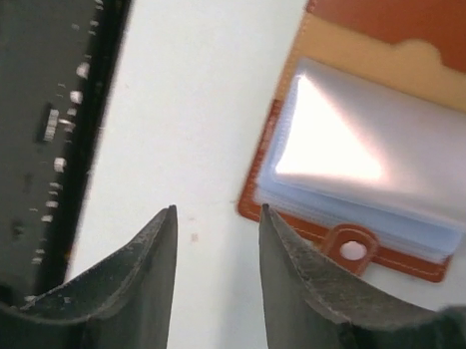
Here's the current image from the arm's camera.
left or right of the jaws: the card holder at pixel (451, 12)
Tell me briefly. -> Right, judging by the image.
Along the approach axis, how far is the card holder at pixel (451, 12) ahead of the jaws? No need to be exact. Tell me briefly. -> Something like 75 millimetres.
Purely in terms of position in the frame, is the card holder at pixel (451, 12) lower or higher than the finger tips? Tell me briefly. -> The card holder at pixel (451, 12) is higher in the frame.
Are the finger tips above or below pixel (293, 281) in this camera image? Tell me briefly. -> The finger tips appear above pixel (293, 281) in the camera image.
